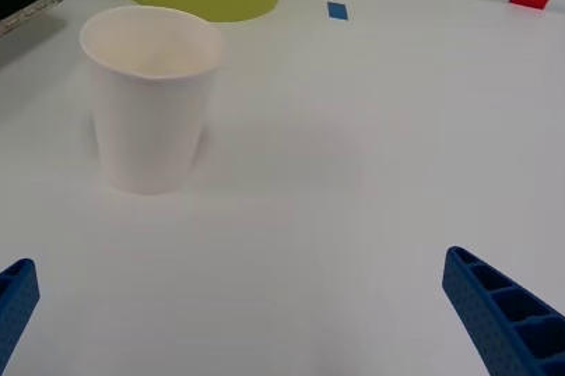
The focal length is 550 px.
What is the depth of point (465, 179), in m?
0.354
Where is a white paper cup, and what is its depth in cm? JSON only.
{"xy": [151, 85], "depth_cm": 24.7}
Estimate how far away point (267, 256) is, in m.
0.277
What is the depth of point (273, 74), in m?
0.424
